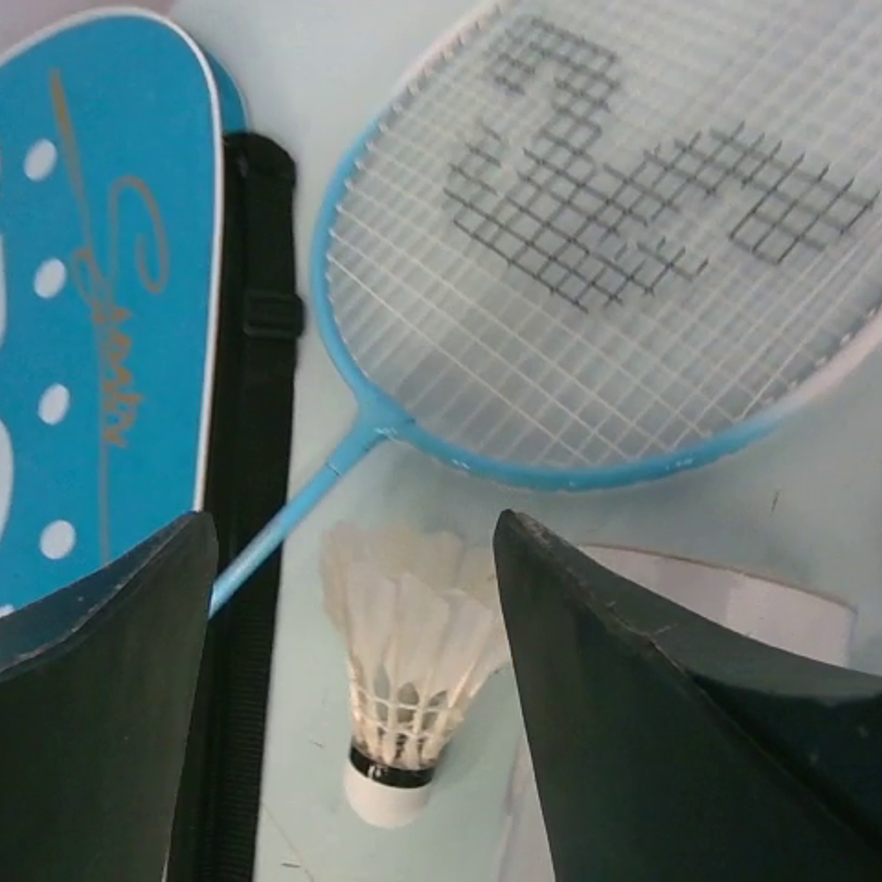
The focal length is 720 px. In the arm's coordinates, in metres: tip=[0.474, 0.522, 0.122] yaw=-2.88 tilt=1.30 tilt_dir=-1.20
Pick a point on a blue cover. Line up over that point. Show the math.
Blue cover: pixel (39, 298)
Spot straight below the gripper: (415, 566)
Gap right in the picture: about -0.191 m
Gap up in the picture: about 0.152 m
Picture right, in the arm's axes = (cos(yaw), sin(yaw)) = (cos(-2.88), sin(-2.88)) = (-0.966, -0.259)
Picture up, in the arm's axes = (-sin(yaw), cos(yaw)) = (0.259, -0.966)
Move = gap right * picture right + gap up * picture up = -0.191 * (-0.966, -0.259) + 0.152 * (0.259, -0.966) = (0.224, -0.097) m
Target = tip + move = (0.474, 0.522) + (0.224, -0.097) = (0.698, 0.425) m
Distance to move = sqrt(0.224^2 + (-0.097)^2) = 0.244 m
Lined up already (within 0.02 m)? 0.244 >= 0.02, so no
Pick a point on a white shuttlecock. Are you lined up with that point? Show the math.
White shuttlecock: pixel (410, 596)
Spot straight below the gripper: (415, 566)
Gap right in the picture: about -0.001 m
Gap up in the picture: about -0.008 m
Picture right, in the arm's axes = (cos(yaw), sin(yaw)) = (cos(-2.88), sin(-2.88)) = (-0.966, -0.259)
Picture up, in the arm's axes = (-sin(yaw), cos(yaw)) = (0.259, -0.966)
Move = gap right * picture right + gap up * picture up = -0.001 * (-0.966, -0.259) + (-0.008) * (0.259, -0.966) = (-0.001, 0.008) m
Target = tip + move = (0.474, 0.522) + (-0.001, 0.008) = (0.473, 0.530) m
Distance to move = sqrt((-0.001)^2 + 0.008^2) = 0.008 m
Lined up (within 0.02 m)? 0.008 < 0.02, so yes
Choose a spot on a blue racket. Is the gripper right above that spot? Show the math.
Blue racket: pixel (627, 228)
Spot straight below the gripper: (415, 566)
Gap right in the picture: about 0.065 m
Gap up in the picture: about 0.115 m
Picture right, in the arm's axes = (cos(yaw), sin(yaw)) = (cos(-2.88), sin(-2.88)) = (-0.966, -0.259)
Picture up, in the arm's axes = (-sin(yaw), cos(yaw)) = (0.259, -0.966)
Move = gap right * picture right + gap up * picture up = 0.065 * (-0.966, -0.259) + 0.115 * (0.259, -0.966) = (-0.033, -0.128) m
Target = tip + move = (0.474, 0.522) + (-0.033, -0.128) = (0.441, 0.394) m
Distance to move = sqrt((-0.033)^2 + (-0.128)^2) = 0.132 m
Lined up (within 0.02 m)? 0.132 >= 0.02, so no
